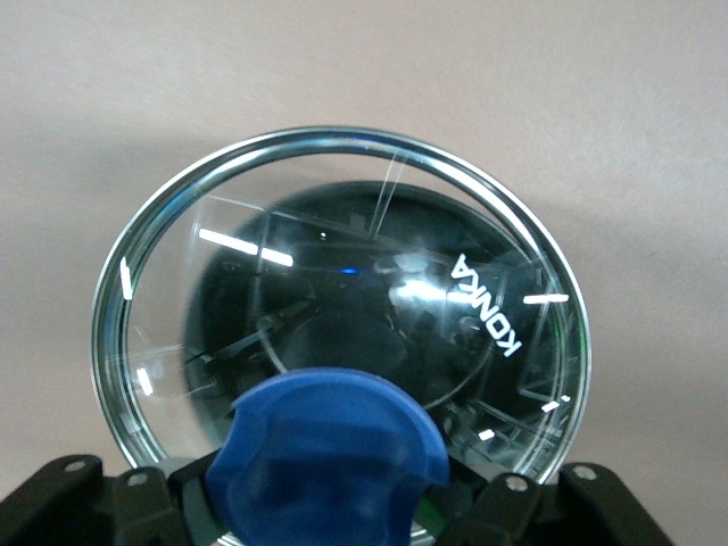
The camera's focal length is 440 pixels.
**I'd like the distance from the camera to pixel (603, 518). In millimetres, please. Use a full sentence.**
Measured from the camera, pixel (603, 518) is 88 mm away.

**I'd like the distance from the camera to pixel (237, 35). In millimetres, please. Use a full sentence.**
Measured from the camera, pixel (237, 35) is 239 mm away.

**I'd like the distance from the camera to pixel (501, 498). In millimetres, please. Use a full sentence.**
Measured from the camera, pixel (501, 498) is 101 mm away.

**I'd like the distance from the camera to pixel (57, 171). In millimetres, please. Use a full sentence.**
Measured from the camera, pixel (57, 171) is 266 mm away.

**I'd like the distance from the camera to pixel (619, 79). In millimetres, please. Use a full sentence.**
Measured from the camera, pixel (619, 79) is 232 mm away.

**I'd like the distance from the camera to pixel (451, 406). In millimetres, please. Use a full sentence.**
Measured from the camera, pixel (451, 406) is 238 mm away.

